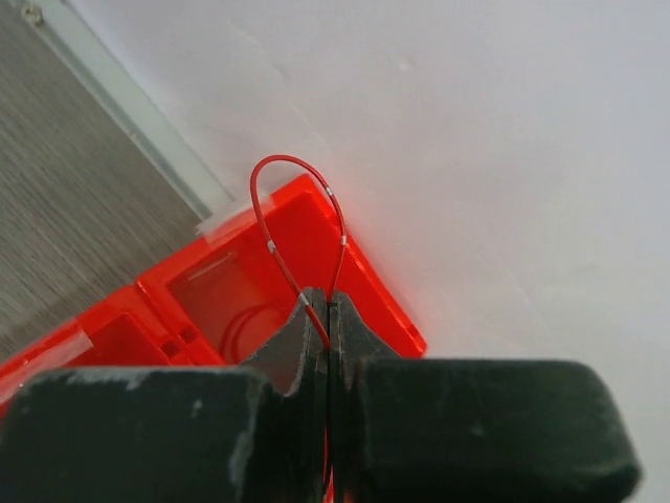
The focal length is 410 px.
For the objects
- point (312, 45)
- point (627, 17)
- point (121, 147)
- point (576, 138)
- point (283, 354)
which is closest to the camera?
point (283, 354)

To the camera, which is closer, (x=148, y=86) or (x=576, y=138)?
(x=576, y=138)

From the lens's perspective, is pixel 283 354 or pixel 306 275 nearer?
pixel 283 354

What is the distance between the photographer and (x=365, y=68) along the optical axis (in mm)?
192

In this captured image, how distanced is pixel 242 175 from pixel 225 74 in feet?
0.24

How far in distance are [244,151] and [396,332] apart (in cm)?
16.1

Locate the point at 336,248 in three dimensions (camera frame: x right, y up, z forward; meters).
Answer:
(0.000, 0.003, 0.263)

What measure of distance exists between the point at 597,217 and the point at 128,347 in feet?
0.70

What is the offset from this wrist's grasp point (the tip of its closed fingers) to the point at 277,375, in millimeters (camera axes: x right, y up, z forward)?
(-7, -4, -73)

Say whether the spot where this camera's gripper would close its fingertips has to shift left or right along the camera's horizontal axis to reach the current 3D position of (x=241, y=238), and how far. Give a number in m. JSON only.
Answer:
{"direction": "left", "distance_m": 0.048}

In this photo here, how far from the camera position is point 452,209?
21.2 centimetres

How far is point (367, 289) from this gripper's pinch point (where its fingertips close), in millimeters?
125

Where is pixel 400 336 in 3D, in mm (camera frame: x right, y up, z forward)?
(43, -56, 277)

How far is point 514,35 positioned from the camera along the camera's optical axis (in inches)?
5.86

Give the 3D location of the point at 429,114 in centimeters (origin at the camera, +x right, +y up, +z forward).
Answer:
(4.3, 6.4, 18.8)

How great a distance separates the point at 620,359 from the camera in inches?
8.21

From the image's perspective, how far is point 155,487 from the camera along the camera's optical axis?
0.03 meters

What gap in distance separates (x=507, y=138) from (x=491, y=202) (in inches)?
1.32

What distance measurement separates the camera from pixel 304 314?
0.12 metres

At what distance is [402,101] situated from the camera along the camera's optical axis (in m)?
0.19

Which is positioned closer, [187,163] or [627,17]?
[627,17]

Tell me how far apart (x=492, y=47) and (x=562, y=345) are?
0.16 metres

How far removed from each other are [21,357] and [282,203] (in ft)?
0.46

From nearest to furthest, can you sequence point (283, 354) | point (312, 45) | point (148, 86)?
point (283, 354), point (312, 45), point (148, 86)

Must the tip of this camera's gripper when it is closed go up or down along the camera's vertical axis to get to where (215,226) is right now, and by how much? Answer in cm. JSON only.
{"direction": "up", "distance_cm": 3.2}

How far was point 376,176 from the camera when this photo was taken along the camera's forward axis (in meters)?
0.23

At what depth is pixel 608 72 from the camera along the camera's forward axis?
14.0 centimetres
